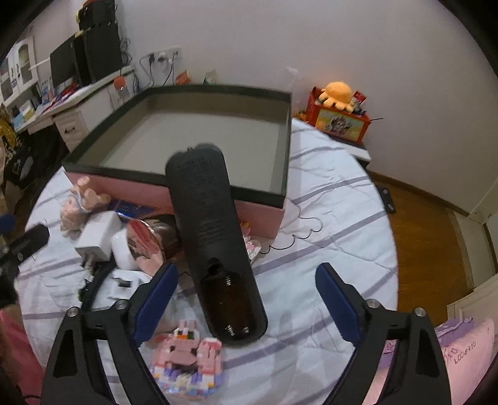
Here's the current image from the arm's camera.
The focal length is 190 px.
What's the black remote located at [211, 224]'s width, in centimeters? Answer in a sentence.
The estimated width of the black remote located at [211, 224] is 4.2 centimeters.
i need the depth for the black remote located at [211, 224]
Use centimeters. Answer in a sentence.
The black remote located at [211, 224] is at a depth of 12.5 centimeters.
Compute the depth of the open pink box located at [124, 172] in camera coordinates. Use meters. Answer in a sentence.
The camera sees the open pink box located at [124, 172] at a depth of 0.151 meters.
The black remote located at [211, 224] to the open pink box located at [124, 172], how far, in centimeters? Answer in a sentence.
Going straight from the black remote located at [211, 224] to the open pink box located at [124, 172] covers 10.4 centimeters.
